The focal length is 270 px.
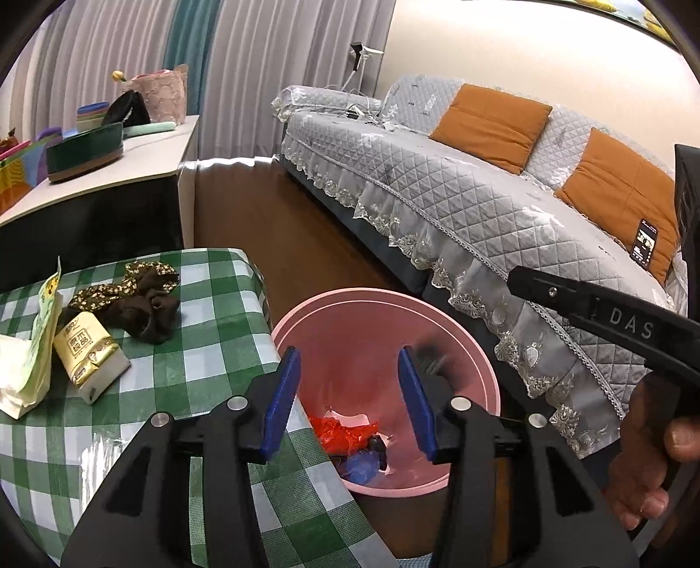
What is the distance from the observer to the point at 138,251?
24.8 cm

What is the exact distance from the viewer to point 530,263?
1.358ft

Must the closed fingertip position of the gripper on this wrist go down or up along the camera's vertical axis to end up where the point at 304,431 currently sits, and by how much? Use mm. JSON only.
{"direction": "down", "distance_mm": 61}

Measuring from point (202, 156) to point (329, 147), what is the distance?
4.233 ft

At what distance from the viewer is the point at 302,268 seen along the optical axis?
84.1 cm

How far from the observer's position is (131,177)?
202 millimetres

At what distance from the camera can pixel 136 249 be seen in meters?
0.245

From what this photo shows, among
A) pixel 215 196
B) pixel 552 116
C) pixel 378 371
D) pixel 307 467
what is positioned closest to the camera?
pixel 307 467

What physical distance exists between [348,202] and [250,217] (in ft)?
1.456

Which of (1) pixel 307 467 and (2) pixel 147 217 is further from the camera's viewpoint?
(2) pixel 147 217

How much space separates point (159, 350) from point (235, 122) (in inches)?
79.40

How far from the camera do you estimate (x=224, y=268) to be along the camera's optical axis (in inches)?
10.62

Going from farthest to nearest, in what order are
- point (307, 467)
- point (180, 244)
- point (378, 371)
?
point (378, 371) → point (180, 244) → point (307, 467)

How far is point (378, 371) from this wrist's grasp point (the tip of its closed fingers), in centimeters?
29.7

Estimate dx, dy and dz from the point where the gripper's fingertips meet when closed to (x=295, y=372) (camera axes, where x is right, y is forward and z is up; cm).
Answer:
(-2.2, -2.5, -0.1)

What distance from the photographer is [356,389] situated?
0.439 meters

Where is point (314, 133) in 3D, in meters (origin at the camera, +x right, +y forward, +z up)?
(-0.161, 1.079, 0.688)

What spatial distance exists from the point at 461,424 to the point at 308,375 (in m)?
0.316

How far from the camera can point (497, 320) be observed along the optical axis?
1.677ft

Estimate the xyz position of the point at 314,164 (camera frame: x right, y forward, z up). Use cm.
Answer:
(-15.9, 111.8, 54.1)

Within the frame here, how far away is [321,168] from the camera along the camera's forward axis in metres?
1.067

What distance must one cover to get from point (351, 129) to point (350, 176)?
17.9 centimetres

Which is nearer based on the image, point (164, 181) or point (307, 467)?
point (307, 467)

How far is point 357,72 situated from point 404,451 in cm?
231.9

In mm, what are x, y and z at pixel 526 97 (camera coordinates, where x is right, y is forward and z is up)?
(822, 819, 877)

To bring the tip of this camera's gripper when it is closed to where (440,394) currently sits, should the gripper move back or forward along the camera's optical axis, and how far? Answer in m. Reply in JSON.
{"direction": "back", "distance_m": 0.049}

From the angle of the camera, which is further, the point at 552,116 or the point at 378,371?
the point at 552,116
